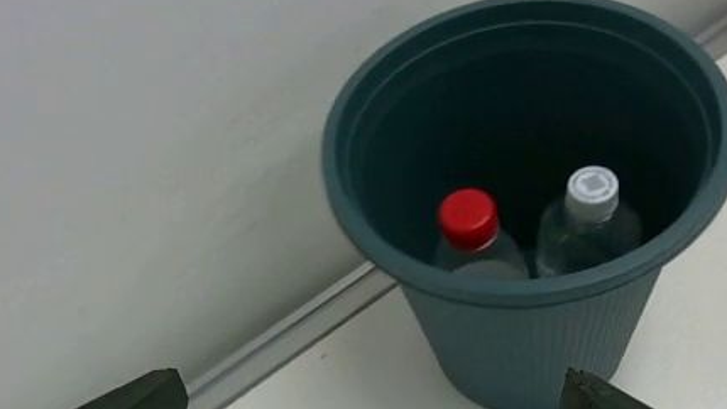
Between the red cap at (469, 218) and the white cap at (589, 201), my fingertips are closest to the red cap.
